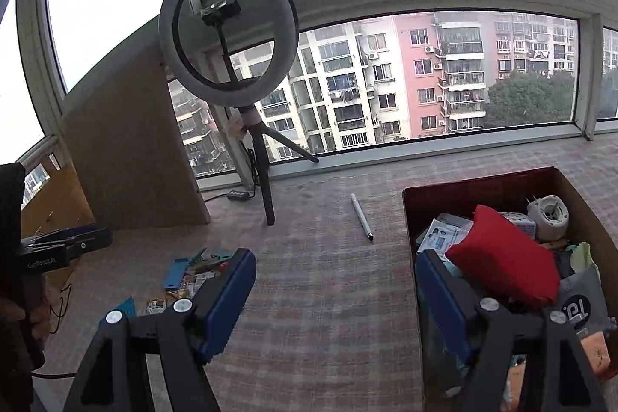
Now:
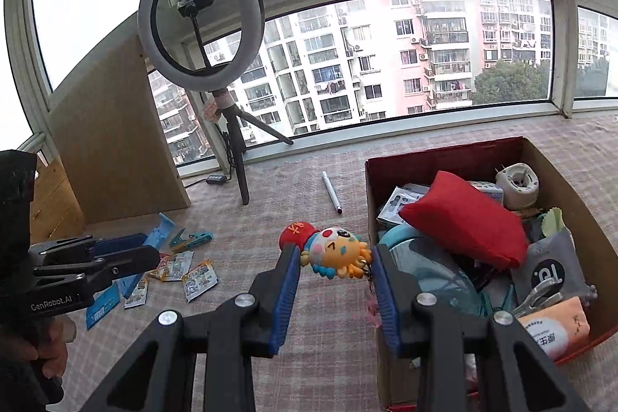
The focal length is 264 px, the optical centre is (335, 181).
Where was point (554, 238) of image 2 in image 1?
[583, 274]
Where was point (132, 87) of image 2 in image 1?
[150, 95]
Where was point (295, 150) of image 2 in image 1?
[321, 169]
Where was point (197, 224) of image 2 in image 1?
[219, 243]
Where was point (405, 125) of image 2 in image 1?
[431, 147]
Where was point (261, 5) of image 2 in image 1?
[295, 19]
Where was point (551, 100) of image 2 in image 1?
[574, 122]
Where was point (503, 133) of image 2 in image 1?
[529, 157]
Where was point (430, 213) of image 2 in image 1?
[475, 254]
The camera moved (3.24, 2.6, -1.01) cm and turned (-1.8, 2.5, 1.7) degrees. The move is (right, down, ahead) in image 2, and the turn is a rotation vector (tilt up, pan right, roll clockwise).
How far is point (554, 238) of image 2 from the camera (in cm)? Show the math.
Match in image 1: (583, 274)
Lens distortion: too large to triangulate
Depth ≈ 19.0 cm
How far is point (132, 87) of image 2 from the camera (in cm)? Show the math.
Match in image 1: (150, 95)
Lens distortion: too large to triangulate
Depth ≈ 41.5 cm
